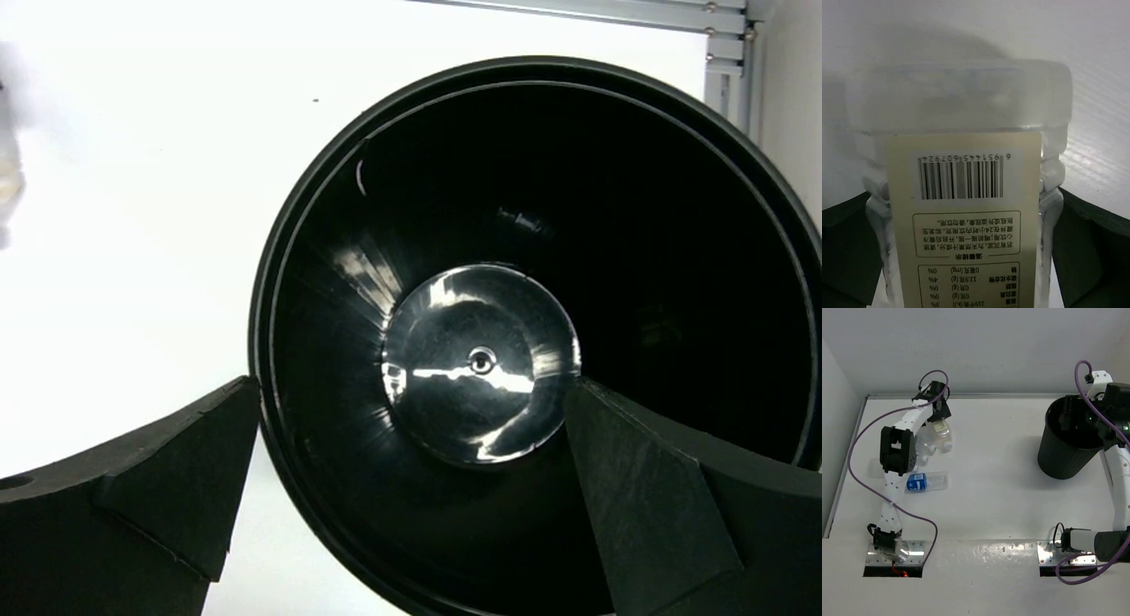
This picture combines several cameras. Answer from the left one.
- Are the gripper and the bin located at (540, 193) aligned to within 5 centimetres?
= no
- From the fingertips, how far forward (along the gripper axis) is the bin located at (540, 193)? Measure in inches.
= 7.0
